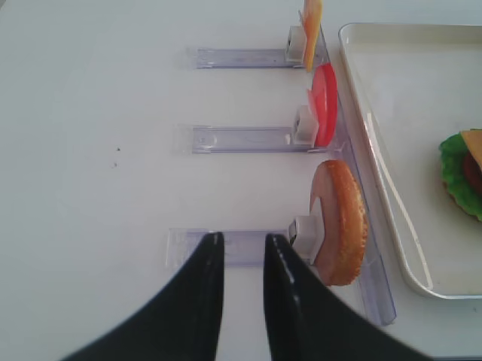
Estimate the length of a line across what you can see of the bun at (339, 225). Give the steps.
Real span ≈ 8.1 cm
Edges: (334, 160), (344, 284)
Span in pixels = √((344 - 334)² + (284 - 160)²) = 124 px
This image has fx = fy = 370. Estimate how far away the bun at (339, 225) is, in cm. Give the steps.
Distance from the camera = focal length × real span / span in pixels = 370 × 8.1 / 124 = 24.2 cm
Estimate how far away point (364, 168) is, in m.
0.357
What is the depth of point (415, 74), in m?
0.432
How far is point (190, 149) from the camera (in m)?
0.380
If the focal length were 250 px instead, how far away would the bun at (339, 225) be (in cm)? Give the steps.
Distance from the camera = focal length × real span / span in pixels = 250 × 8.1 / 124 = 16.3 cm
